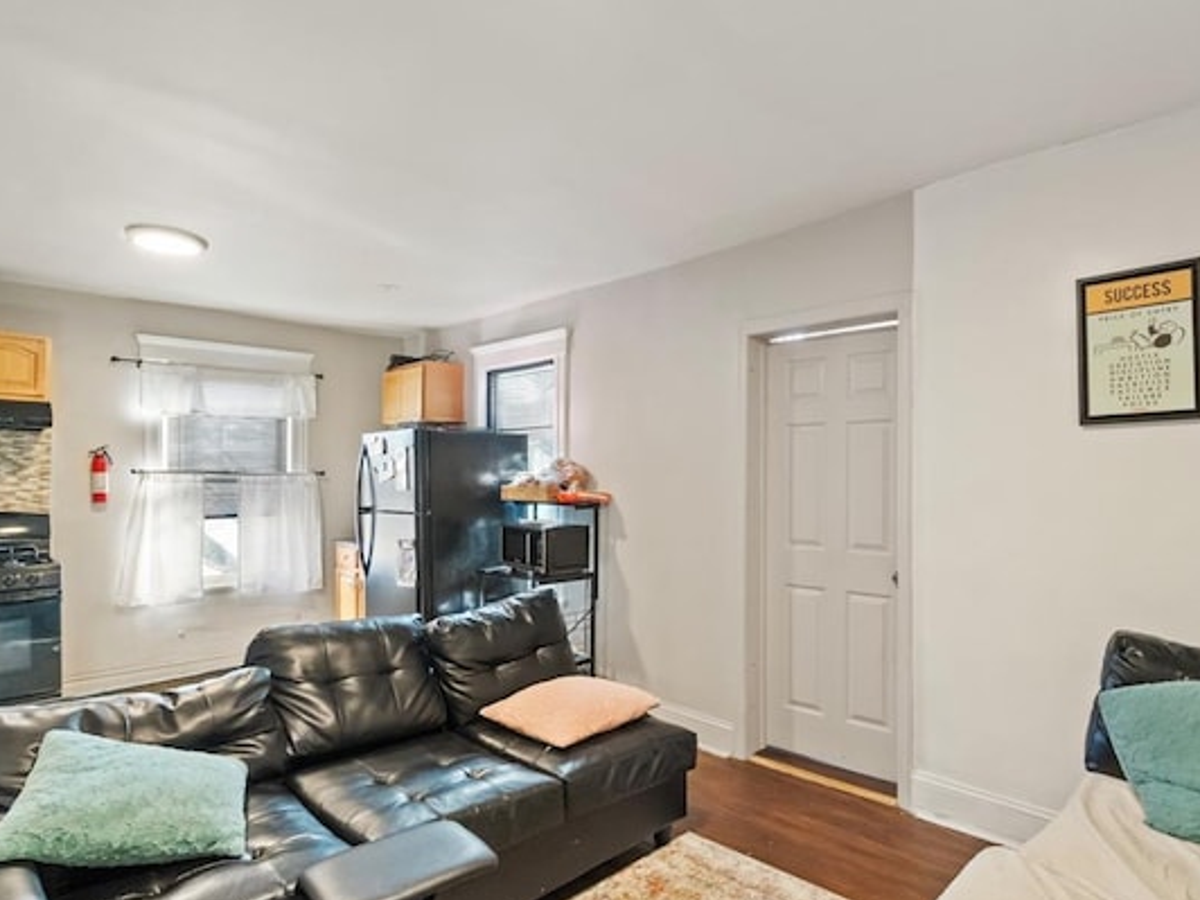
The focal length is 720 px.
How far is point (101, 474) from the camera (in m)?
4.594
